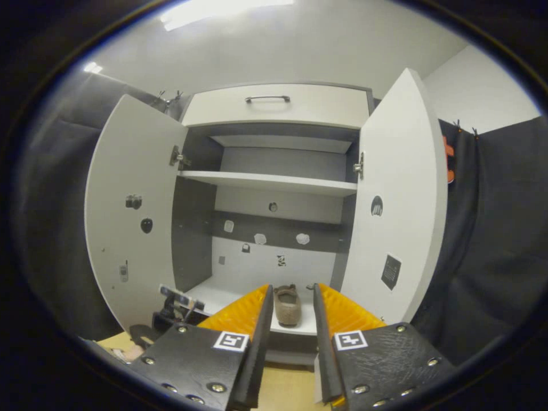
Relative to the camera, point 324,324 sits at a depth of 7.7 centimetres.
Point 355,77 lies at roughly 106.0 centimetres from the camera.
The scene depth at point 430,154 is 11.4 centimetres.
The distance from the camera to point 266,77 comes out to 119.5 centimetres.
Of point 325,76 and point 430,256, the camera is closer to point 430,256.
From the lens, point 220,323 is about 8.2 centimetres away.
A straight line from point 430,256 to point 355,77 would be 167.8 centimetres long.
